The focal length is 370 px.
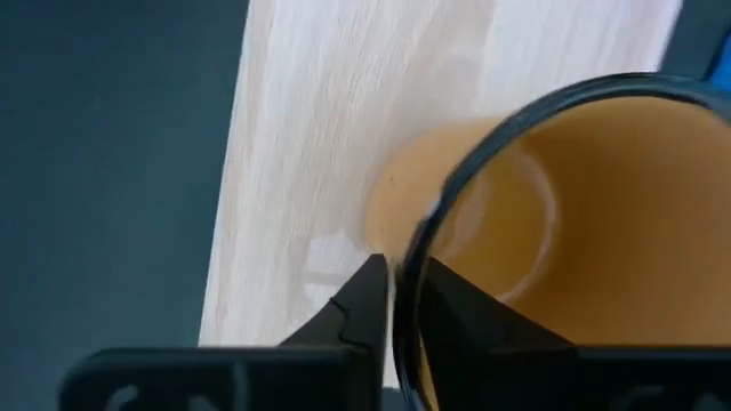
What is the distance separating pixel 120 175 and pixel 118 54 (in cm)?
5.8

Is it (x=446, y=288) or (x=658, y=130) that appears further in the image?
(x=658, y=130)

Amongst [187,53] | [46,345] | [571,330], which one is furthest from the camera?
[46,345]

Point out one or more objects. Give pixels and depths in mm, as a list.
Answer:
- mug wall (503, 263): 179 mm

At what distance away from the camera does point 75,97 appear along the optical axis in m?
0.175

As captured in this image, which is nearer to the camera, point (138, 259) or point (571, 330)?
point (571, 330)

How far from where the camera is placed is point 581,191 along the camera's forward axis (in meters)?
0.157

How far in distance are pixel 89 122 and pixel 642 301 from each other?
0.252 metres

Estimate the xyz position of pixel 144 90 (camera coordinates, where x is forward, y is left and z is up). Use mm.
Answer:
(179, 109, 58)

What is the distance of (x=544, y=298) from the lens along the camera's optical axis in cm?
16.8

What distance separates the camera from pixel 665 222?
127mm

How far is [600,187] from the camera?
5.83 inches

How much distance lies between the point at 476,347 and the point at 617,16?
0.219 meters

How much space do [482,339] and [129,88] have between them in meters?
0.195

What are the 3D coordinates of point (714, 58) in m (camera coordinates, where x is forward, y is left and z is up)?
(0.214, -0.202, 0.088)

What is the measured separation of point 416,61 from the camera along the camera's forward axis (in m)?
0.180

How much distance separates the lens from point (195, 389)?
3.6 cm

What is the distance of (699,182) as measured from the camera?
111 millimetres
